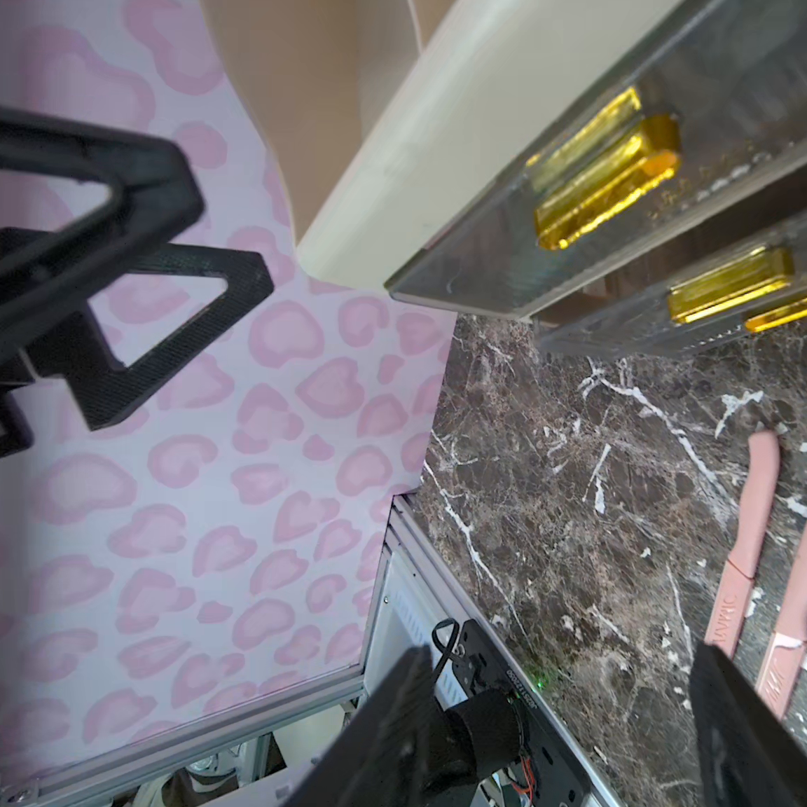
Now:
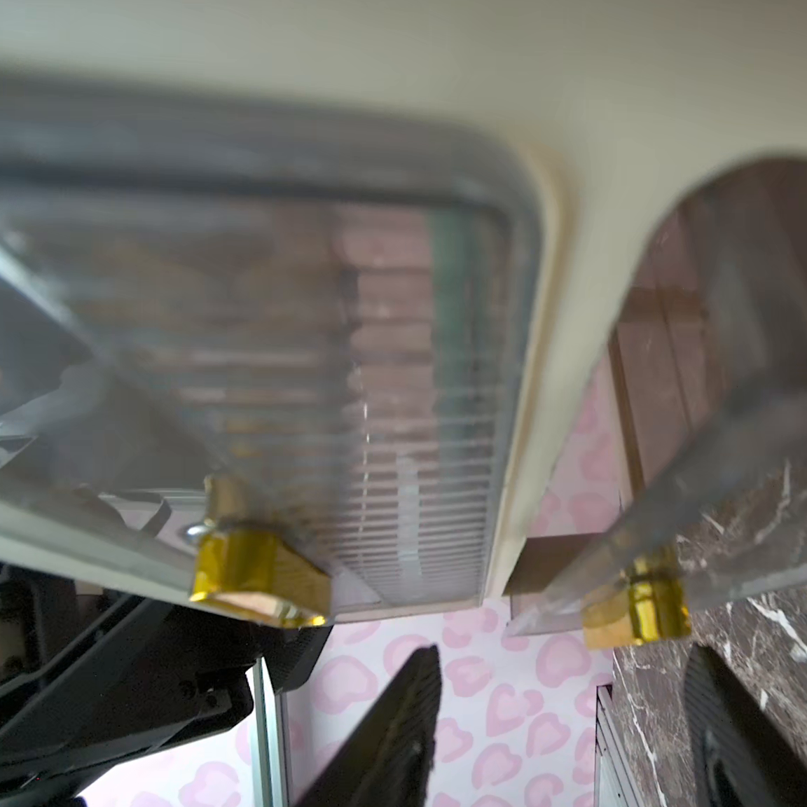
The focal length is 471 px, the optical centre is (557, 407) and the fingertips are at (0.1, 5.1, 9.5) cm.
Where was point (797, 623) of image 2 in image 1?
[649, 392]
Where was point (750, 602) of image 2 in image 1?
[608, 386]
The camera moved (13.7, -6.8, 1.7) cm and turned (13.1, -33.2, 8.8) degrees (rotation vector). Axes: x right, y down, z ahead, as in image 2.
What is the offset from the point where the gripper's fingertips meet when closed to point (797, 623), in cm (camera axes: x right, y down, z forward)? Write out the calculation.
In image 1: (649, 392)
Lens distortion: small
Without the rotation = (649, 392) rotated by (-13.1, 33.2, -8.8) degrees = (1027, 472)
Parallax in x = 1027 − 797 = 230 px
Pixels from centre = 1027 − 557 = 470 px
Depth = (focal length × move right − pixels from centre × move ahead) ÷ parallax = (471 × 13.7 − 470 × 1.7) ÷ 230 = (6452.7 − 799) ÷ 230 = 5653.7 ÷ 230 = 24.6 cm
Right of the camera ≈ 12.5 cm
Down from the camera ≈ 10.5 cm
From the fingertips = (right, down, depth) − fingertips = (12.5, 10.5, 24.6) − (0.1, 5.1, 9.5) = (12.4, 5.4, 15.1) cm
Would closing now pinch that exact spot? no
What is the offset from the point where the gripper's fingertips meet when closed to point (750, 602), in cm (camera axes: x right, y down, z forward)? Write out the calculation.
In image 1: (608, 386)
Lens distortion: small
Without the rotation = (608, 386) rotated by (-13.1, 33.2, -8.8) degrees = (952, 471)
Parallax in x = 952 − 750 = 202 px
Pixels from centre = 952 − 557 = 395 px
Depth = (focal length × move right − pixels from centre × move ahead) ÷ parallax = (471 × 13.7 − 395 × 1.7) ÷ 202 = (6452.7 − 671.5) ÷ 202 = 5781.2 ÷ 202 = 28.6 cm
Right of the camera ≈ 11.7 cm
Down from the camera ≈ 11.1 cm
From the fingertips = (right, down, depth) − fingertips = (11.7, 11.1, 28.6) − (0.1, 5.1, 9.5) = (11.6, 6.0, 19.1) cm
Would closing now pinch that exact spot? no
